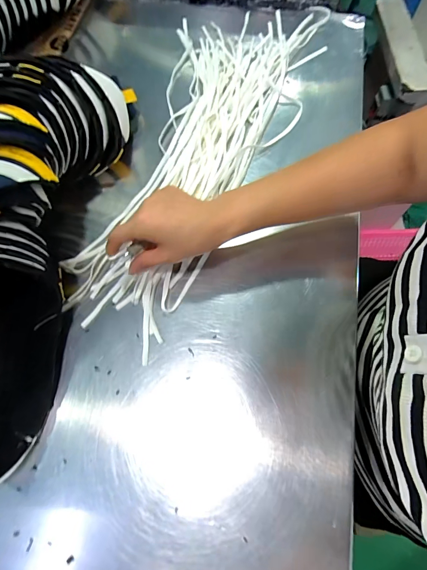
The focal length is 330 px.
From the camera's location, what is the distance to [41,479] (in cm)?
34.3

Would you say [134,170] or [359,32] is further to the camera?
[359,32]

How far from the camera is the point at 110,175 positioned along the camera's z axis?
0.475 metres

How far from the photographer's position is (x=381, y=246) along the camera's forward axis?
3.822 ft

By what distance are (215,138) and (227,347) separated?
0.292 m

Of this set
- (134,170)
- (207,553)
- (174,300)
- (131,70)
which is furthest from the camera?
(131,70)

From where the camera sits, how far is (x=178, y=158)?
1.491 ft

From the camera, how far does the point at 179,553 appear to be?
314 millimetres

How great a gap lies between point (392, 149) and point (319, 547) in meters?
0.383

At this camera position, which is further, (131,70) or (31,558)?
(131,70)

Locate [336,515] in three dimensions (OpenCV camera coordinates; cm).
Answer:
(12.3, 23.0, 32.7)

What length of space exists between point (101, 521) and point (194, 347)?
0.625 feet

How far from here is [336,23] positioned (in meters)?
0.561

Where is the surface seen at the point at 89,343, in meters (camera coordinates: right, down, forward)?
(-0.143, 0.067, 0.388)

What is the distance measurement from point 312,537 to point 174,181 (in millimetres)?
429

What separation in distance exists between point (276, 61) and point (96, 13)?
1.140 feet

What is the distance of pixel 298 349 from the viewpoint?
0.410 metres

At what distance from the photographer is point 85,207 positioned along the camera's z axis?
49.0cm

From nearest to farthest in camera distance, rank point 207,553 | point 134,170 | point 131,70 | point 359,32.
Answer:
point 207,553
point 134,170
point 359,32
point 131,70

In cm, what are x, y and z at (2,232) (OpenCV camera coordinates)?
(-20.5, -5.1, 33.0)

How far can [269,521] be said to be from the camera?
32.1 centimetres

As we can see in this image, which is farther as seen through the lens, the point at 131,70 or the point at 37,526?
the point at 131,70

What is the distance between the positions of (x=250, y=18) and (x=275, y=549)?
0.779m
